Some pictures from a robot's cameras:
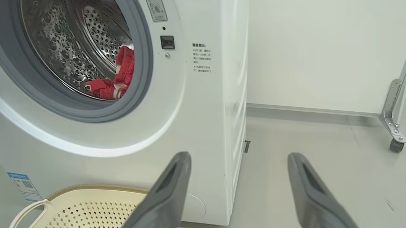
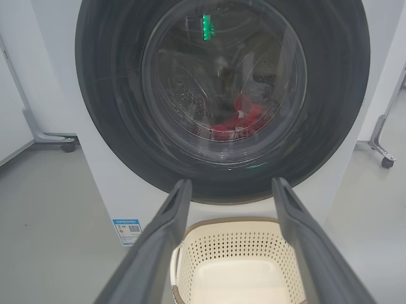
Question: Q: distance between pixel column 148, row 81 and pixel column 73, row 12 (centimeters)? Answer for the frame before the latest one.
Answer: 42.7

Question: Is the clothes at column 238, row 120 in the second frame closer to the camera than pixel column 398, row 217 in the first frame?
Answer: Yes.

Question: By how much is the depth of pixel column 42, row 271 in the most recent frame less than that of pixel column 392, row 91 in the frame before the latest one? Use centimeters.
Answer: 30.1

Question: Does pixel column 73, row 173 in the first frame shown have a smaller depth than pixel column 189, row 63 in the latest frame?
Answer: No.

